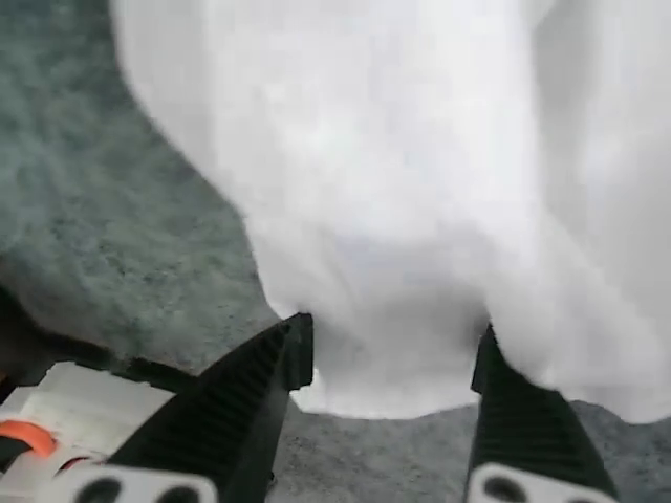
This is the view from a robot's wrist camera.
The front-to-back separation from point <332, 315> back to point <395, 421> is 37 millimetres.
In camera coordinates, point <420, 392> has a depth of 145 millimetres.
The distance between the lens and point <504, 318> is 114 millimetres.
distance from point <332, 315> to the grey desk located at <106, 241> is roughly 69 millimetres
The segment joining point <18, 115> and point <299, 204> has a length of 73 millimetres.
